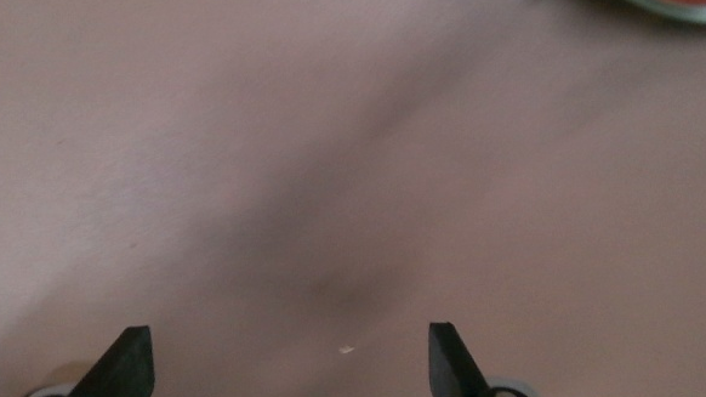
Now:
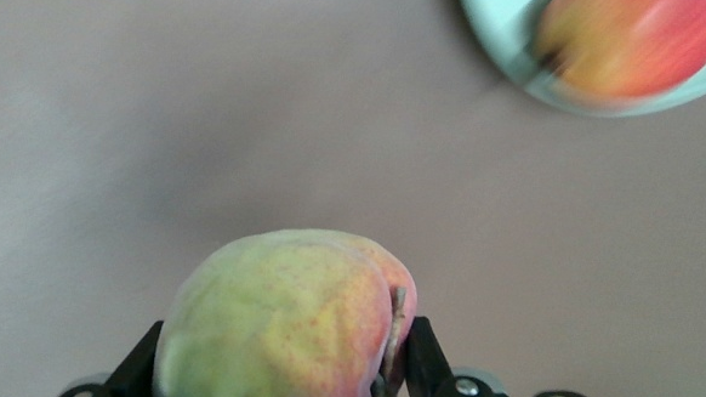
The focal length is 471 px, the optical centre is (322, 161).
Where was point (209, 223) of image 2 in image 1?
[207, 168]
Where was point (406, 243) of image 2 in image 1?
[441, 205]
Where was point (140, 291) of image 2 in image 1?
[133, 245]
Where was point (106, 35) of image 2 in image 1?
out of view
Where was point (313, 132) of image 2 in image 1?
[325, 58]
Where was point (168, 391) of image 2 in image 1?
moved
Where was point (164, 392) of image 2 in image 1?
moved
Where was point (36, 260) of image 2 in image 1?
[29, 201]
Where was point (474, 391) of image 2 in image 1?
on the gripper
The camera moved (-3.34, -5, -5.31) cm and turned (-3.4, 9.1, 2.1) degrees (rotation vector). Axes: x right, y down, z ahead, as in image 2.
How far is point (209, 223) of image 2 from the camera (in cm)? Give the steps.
Match in image 1: (207, 168)
Lens distortion: small
Corrected for the turn = (207, 168) rotated by (3.4, -9.1, -2.1) degrees = (124, 145)
Parallax in x = 124 − 209 = -85 px
Pixels from centre = 124 − 322 = -198 px
Depth = (focal length × move right − pixels from centre × move ahead) ÷ parallax = (471 × (-3.34) − (-198) × (-5.31)) ÷ (-85) = (-1573.14 − 1051.38) ÷ (-85) = -2624.52 ÷ (-85) = 30.9 cm
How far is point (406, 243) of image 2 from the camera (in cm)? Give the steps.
Match in image 1: (441, 205)
Lens distortion: small
Corrected for the turn = (441, 205) rotated by (3.4, -9.1, -2.1) degrees = (365, 173)
Parallax in y = 173 − 243 = -70 px
Pixels from centre = 173 − 161 = 12 px
Depth = (focal length × move down − pixels from centre × move ahead) ÷ parallax = (471 × (-5) − 12 × (-5.31)) ÷ (-70) = (-2355 − (-63.72)) ÷ (-70) = -2291.28 ÷ (-70) = 32.7 cm
